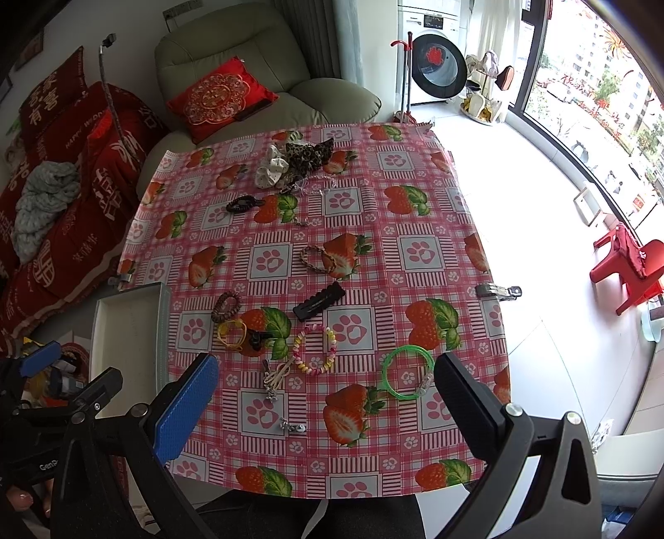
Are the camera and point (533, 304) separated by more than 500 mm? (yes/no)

Yes.

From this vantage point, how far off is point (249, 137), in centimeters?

61.2 cm.

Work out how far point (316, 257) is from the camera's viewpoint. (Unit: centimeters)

42.1 cm.

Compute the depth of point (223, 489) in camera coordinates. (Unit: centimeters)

27.1 cm.

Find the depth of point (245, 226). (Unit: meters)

0.467 m.

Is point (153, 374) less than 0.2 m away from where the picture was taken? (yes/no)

No.

